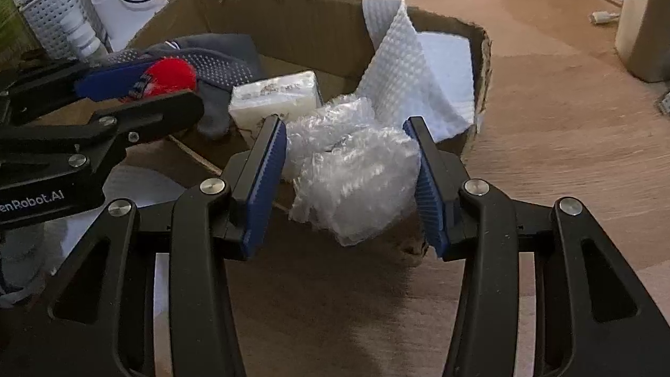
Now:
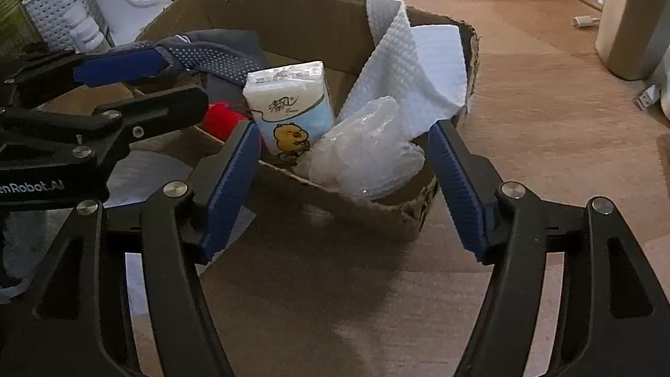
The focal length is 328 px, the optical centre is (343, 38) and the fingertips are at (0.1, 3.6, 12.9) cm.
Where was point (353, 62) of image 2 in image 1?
[352, 66]
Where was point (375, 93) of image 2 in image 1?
[376, 101]
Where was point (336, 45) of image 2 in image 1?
[333, 49]
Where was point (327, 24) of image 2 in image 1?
[323, 26]
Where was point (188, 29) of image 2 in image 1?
[179, 34]
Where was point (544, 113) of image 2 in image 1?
[558, 120]
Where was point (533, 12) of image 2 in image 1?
[547, 8]
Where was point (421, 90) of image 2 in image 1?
[426, 96]
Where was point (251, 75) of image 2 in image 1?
[237, 90]
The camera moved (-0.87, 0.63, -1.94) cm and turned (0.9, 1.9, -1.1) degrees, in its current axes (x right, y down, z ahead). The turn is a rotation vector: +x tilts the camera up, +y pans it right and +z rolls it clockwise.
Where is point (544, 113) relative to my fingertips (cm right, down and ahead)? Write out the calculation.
Match in image 1: (558, 120)
Lens distortion: too large to triangulate
Estimated depth: about 20.6 cm
Right of the camera: about 15.0 cm
Down from the camera: about 5.6 cm
From the fingertips = (right, down, depth) - fingertips = (15.0, 5.6, 20.6) - (0.1, 3.6, 12.9) = (14.9, 2.0, 7.7) cm
Would closing now pinch that exact spot? no
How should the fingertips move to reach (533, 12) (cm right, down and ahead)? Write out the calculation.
Match in image 1: (547, 8)
Lens distortion: too large to triangulate
Estimated depth: about 29.8 cm
Right of the camera: about 19.7 cm
Down from the camera: about -2.6 cm
From the fingertips = (right, down, depth) - fingertips = (19.7, -2.6, 29.8) - (0.1, 3.6, 12.9) = (19.6, -6.2, 16.9) cm
Would closing now pinch that exact spot? no
